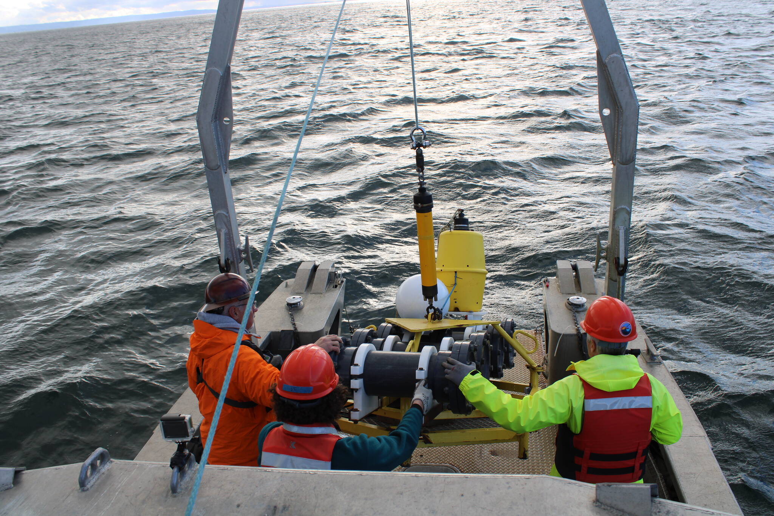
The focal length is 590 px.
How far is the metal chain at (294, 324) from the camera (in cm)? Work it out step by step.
Edges: (290, 307), (298, 346)
Real size ≈ 34.9 cm
Size in the image = √((298 − 290)² + (346 − 307)²) = 40 px
Distance from the camera = focal length × real size / size in the image = 590 × 34.9 / 40 = 514.8 cm
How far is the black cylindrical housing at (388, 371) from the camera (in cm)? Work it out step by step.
Edges: (363, 379), (417, 380)
Real size ≈ 30.7 cm
Size in the image = √((417 − 363)² + (380 − 379)²) = 54 px
Distance from the camera = focal length × real size / size in the image = 590 × 30.7 / 54 = 335.4 cm
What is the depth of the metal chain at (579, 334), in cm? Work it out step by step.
Edges: (574, 306), (586, 359)
Real size ≈ 42.8 cm
Size in the image = √((586 − 574)² + (359 − 306)²) = 54 px
Distance from the camera = focal length × real size / size in the image = 590 × 42.8 / 54 = 467.6 cm
